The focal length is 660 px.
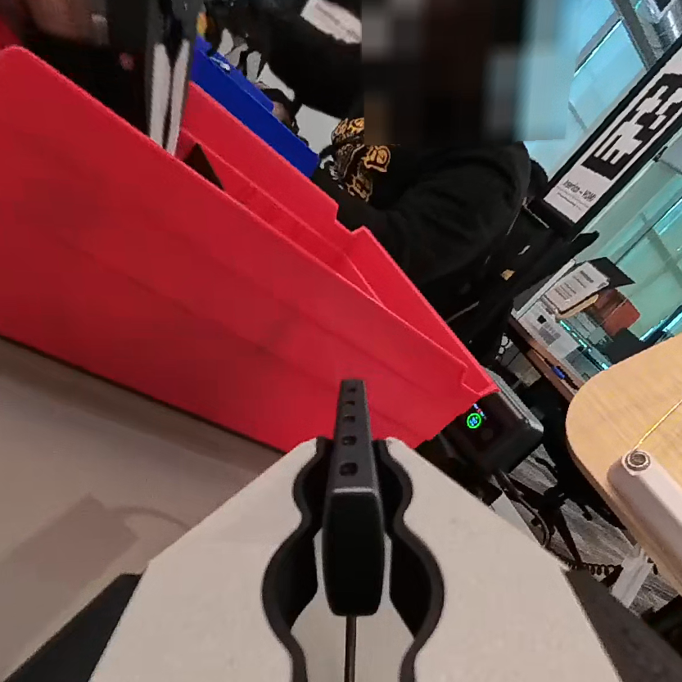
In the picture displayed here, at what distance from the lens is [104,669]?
0.239 feet

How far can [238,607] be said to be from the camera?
0.083 metres

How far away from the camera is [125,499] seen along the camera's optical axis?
0.249 m

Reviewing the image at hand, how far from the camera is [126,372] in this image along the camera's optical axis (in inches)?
12.19

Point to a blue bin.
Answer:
[249, 95]

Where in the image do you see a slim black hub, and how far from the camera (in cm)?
(350, 518), 9.7 cm

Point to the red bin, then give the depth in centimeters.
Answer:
(101, 255), 27.4 centimeters

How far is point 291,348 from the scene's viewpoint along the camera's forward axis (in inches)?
12.98

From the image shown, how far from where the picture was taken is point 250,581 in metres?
0.088

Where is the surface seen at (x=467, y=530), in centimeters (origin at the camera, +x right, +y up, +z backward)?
(2.0, -3.0, -9.8)

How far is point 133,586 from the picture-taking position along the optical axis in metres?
0.087

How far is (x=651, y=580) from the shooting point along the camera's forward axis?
354.0 cm
